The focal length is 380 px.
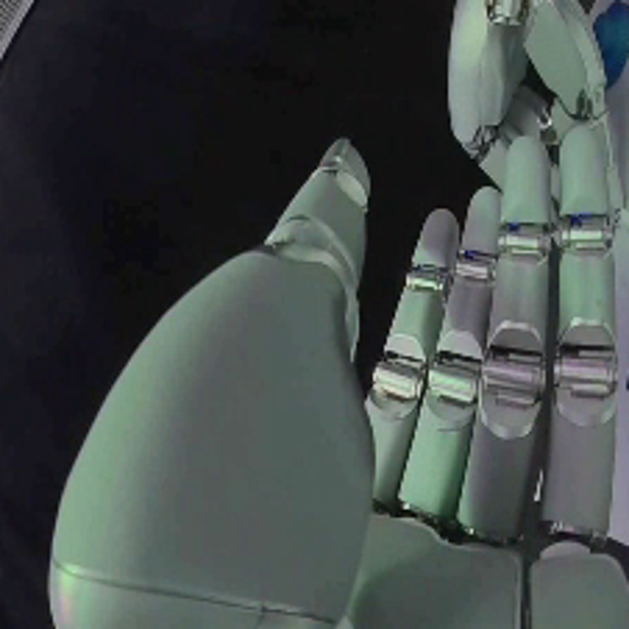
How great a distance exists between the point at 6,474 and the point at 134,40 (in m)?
0.98

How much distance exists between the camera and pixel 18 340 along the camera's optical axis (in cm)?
79.6

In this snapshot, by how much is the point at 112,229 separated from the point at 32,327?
30.4 cm

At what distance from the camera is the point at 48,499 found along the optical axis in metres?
0.75

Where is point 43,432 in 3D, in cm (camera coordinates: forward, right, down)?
(76.7, -65.8, 23.6)

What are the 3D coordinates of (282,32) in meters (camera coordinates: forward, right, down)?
(0.790, -0.077, -0.531)

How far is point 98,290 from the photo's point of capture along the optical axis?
2.564ft

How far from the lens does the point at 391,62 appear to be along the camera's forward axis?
0.75 m

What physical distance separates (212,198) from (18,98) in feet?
2.54

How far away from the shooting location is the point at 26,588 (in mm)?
735

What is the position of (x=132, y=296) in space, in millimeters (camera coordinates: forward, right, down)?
(771, -399, -29)

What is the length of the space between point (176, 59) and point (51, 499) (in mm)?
915

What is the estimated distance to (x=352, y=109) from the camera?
753 millimetres

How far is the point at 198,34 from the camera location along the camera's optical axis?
0.82 metres

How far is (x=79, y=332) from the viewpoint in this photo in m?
0.78

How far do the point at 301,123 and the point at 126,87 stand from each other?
0.48m

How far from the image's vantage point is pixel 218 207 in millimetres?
767

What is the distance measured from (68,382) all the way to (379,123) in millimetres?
841
